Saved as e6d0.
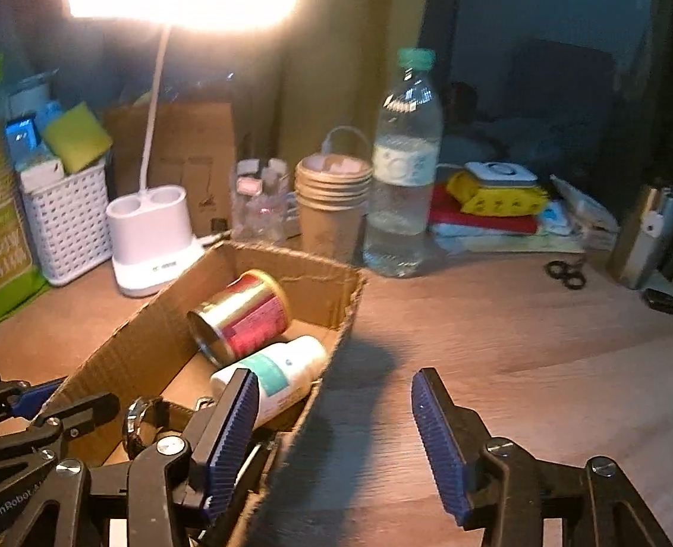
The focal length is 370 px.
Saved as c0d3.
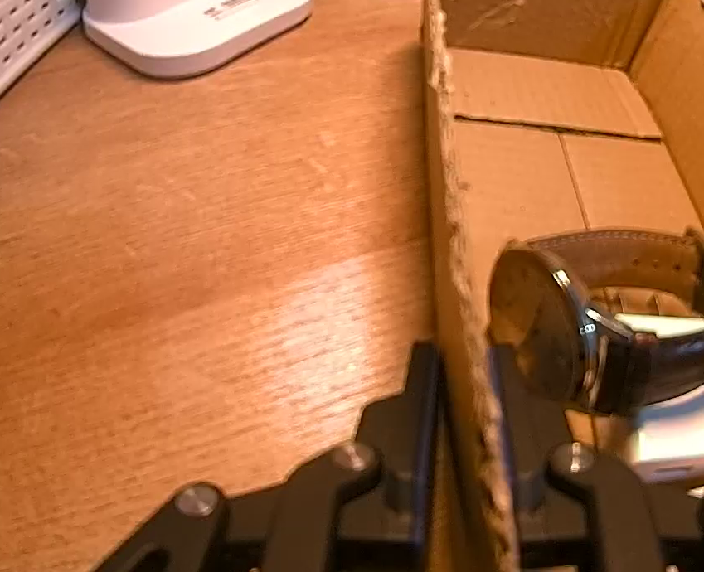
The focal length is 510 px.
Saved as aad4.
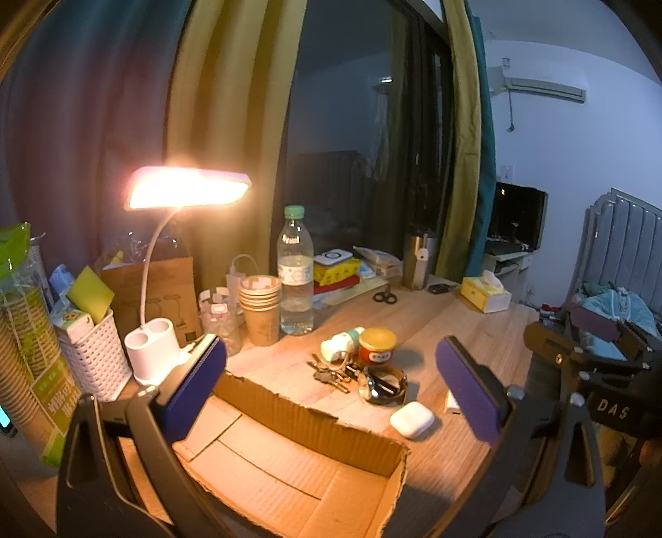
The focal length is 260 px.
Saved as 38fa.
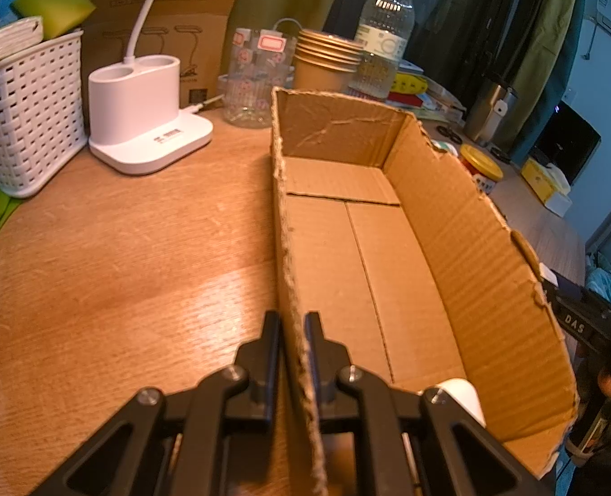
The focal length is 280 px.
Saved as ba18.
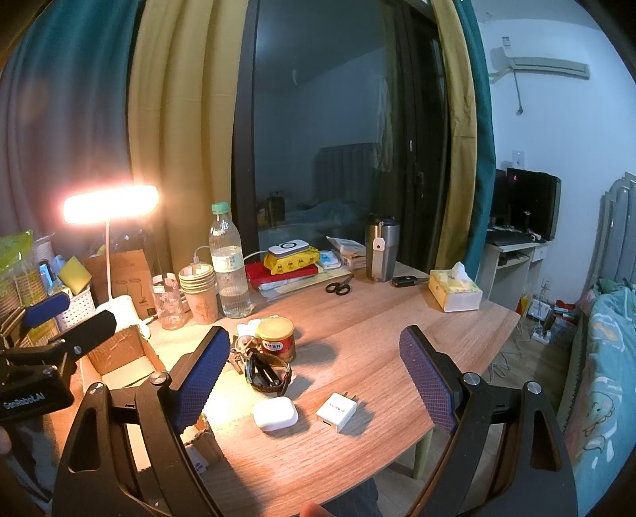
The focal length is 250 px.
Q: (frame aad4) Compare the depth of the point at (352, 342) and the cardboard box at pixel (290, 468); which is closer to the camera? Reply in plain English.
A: The cardboard box at pixel (290, 468), I think.
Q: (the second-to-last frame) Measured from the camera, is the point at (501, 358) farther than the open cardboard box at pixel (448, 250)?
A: no
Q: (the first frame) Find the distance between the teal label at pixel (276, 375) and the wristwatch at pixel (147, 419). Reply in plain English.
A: Roughly 8.7 centimetres.
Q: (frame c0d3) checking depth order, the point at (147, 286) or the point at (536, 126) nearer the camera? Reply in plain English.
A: The point at (147, 286) is nearer the lens.
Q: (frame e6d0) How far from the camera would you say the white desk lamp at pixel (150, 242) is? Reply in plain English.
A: Roughly 35.2 centimetres.
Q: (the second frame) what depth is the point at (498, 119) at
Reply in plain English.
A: I'd estimate 19.1 centimetres.
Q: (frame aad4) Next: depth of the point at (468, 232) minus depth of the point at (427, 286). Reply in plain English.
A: It's 42.1 centimetres deeper.
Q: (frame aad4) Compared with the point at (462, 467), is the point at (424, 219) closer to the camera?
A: no
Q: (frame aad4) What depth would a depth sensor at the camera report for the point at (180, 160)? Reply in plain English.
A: It's roughly 37.9 centimetres from the lens.
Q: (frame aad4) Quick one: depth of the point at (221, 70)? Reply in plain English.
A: Maybe 35.4 centimetres.
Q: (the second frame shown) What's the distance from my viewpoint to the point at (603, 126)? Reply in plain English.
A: It's about 19.2 centimetres away.
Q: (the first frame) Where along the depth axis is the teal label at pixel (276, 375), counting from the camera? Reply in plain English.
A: It's about 21.6 centimetres away.
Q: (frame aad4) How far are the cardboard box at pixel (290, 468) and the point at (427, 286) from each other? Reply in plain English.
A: About 60.0 centimetres apart.
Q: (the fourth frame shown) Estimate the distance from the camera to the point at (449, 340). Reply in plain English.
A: It's roughly 15.2 centimetres from the lens.
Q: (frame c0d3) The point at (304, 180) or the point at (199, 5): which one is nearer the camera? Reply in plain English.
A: I'd say the point at (304, 180).
